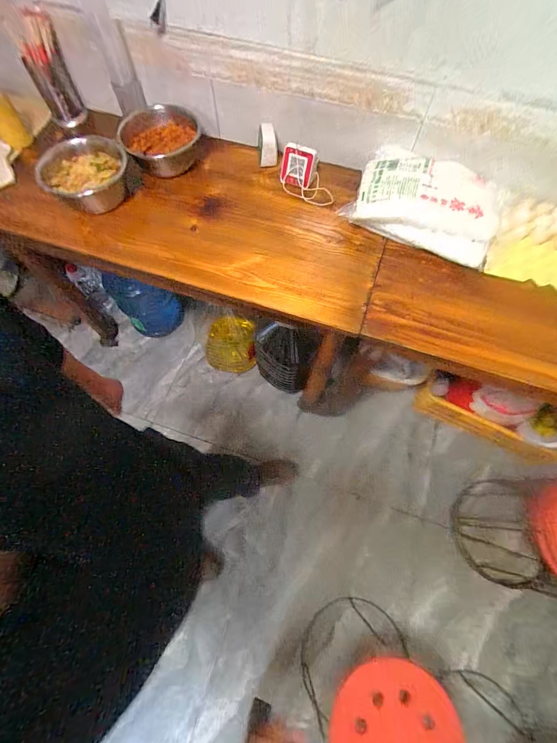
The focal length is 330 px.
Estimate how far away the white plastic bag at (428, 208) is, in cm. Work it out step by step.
Opposite edges: (361, 178), (496, 228)
Real size ~ 37.9 cm
Size in the image = sqrt((496 - 361)**2 + (228 - 178)**2) = 144 px
Distance from the camera = focal length * real size / size in the image = 330 * 37.9 / 144 = 86.9 cm
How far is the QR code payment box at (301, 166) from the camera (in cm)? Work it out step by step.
Opposite edges: (303, 146), (294, 186)
Real size ~ 11.7 cm
Size in the image = sqrt((303 - 294)**2 + (186 - 146)**2) = 41 px
Distance from the camera = focal length * real size / size in the image = 330 * 11.7 / 41 = 94.2 cm
